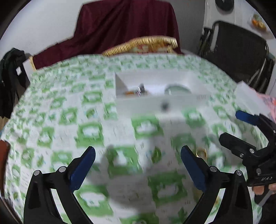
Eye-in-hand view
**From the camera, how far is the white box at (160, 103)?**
16.3 centimeters

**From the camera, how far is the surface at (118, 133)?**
15.4 centimeters

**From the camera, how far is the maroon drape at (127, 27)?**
32.0 centimeters

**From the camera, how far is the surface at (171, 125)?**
16.8 centimeters

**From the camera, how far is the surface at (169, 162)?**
12.8 centimeters

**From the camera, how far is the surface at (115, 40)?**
35.6 centimeters

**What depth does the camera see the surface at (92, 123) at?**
16.3 centimeters

